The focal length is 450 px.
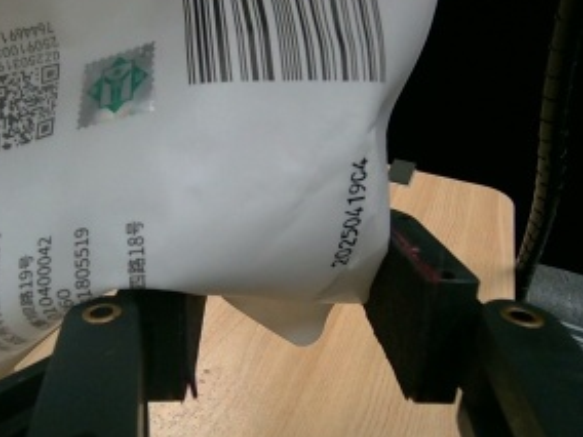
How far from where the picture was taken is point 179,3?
0.209 feet

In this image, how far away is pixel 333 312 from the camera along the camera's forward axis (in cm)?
26.3

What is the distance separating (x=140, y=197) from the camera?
60 mm

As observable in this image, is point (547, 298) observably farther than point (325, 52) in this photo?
Yes

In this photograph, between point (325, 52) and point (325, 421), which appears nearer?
point (325, 52)

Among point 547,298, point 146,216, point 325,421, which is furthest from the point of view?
point 547,298

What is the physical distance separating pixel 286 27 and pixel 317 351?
198mm

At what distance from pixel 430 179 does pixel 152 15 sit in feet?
1.236

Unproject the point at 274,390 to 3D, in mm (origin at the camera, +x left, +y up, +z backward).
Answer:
(9, -83, -214)

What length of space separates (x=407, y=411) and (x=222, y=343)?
0.095m

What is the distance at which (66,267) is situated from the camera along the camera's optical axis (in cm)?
6.0

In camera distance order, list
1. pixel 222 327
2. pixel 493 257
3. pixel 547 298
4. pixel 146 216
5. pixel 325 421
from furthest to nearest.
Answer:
1. pixel 547 298
2. pixel 493 257
3. pixel 222 327
4. pixel 325 421
5. pixel 146 216

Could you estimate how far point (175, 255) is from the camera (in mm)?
61

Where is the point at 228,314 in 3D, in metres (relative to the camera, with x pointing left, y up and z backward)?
(0.036, -0.055, -0.252)

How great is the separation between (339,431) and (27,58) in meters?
0.191

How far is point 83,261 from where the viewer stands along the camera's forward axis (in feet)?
0.196

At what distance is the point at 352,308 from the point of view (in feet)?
0.875

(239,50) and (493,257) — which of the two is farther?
(493,257)

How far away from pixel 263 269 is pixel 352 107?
2.7cm

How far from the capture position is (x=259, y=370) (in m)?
0.223

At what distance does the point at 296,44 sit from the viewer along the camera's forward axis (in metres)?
0.065

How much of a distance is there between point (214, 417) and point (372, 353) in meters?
0.089

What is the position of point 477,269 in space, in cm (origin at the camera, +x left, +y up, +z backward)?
(-12.1, -3.4, -30.9)
